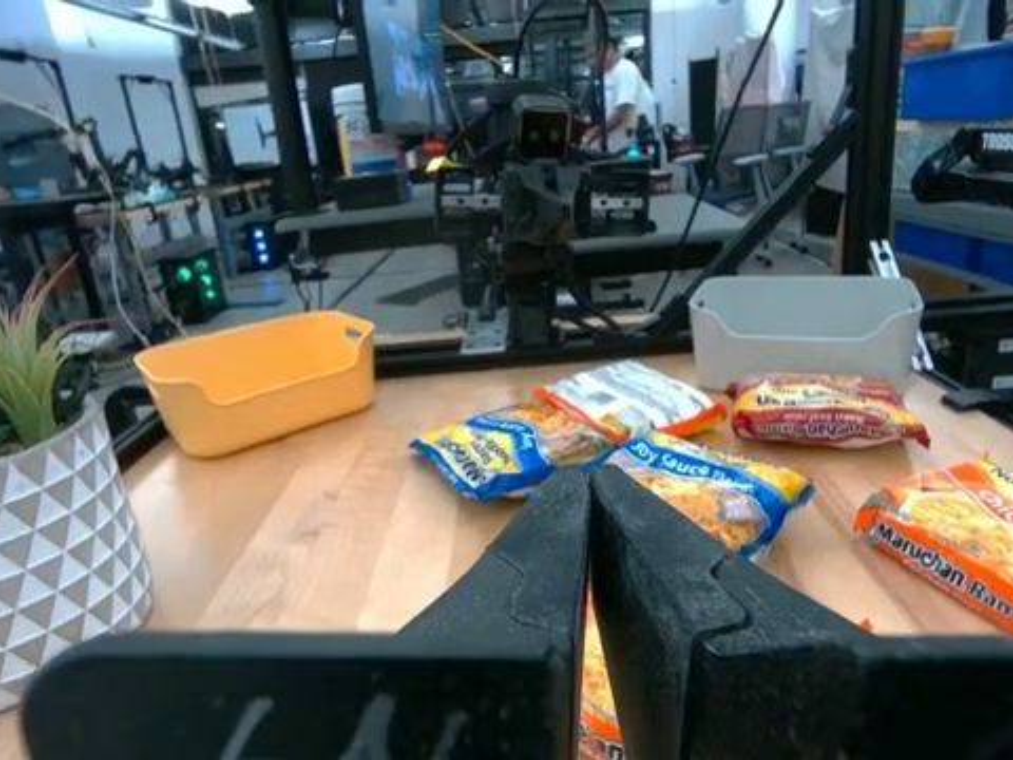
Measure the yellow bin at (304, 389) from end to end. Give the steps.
True size ~ 18.5 cm
Opposite edges: (158, 408), (371, 355)
Size in the image = sqrt((371 - 158)**2 + (408 - 355)**2) = 219 px
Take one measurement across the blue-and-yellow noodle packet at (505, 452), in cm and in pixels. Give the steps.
True size ~ 11.4 cm
Opposite edges: (445, 475), (584, 424)
Size in the image = sqrt((584 - 445)**2 + (475 - 424)**2) = 148 px
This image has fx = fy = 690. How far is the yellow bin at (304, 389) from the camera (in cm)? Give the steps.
Depth = focal length * true size / size in the image = 690 * 18.5 / 219 = 58.3 cm
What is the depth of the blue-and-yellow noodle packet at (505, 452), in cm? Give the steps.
Depth = focal length * true size / size in the image = 690 * 11.4 / 148 = 53.1 cm
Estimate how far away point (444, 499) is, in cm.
49.2
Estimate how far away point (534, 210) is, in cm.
55.3
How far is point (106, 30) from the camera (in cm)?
476.2
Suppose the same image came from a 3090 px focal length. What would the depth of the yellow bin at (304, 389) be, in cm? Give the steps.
Depth = focal length * true size / size in the image = 3090 * 18.5 / 219 = 261.0 cm
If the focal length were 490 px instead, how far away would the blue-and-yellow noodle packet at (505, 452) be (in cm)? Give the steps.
Depth = focal length * true size / size in the image = 490 * 11.4 / 148 = 37.7 cm
